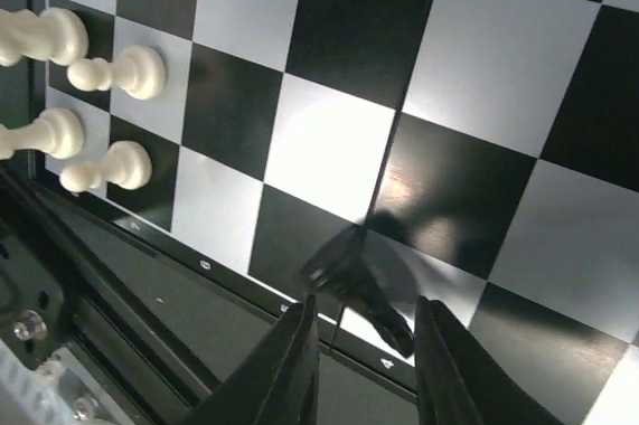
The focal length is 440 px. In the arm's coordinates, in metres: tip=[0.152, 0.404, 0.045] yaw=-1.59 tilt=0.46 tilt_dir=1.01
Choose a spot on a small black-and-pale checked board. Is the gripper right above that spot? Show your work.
Small black-and-pale checked board: at (481, 77)
Where the gripper would land: (396, 284)
Offset right in the image ~ 0.019 m
Offset up in the image ~ 0.052 m
Image right, in the arm's axes = (cos(yaw), sin(yaw)) = (cos(-1.59), sin(-1.59)) = (-0.019, -1.000)
Image up, in the arm's axes = (-sin(yaw), cos(yaw)) = (1.000, -0.019)
Move = offset right * image right + offset up * image up = 0.019 * (-0.019, -1.000) + 0.052 * (1.000, -0.019) = (0.052, -0.020) m
New position = tip + move = (0.152, 0.404) + (0.052, -0.020) = (0.204, 0.384) m
Length of the move = sqrt(0.052**2 + (-0.020)**2) = 0.056 m
Lined up (within 0.02 m)? 0.056 >= 0.02, so no
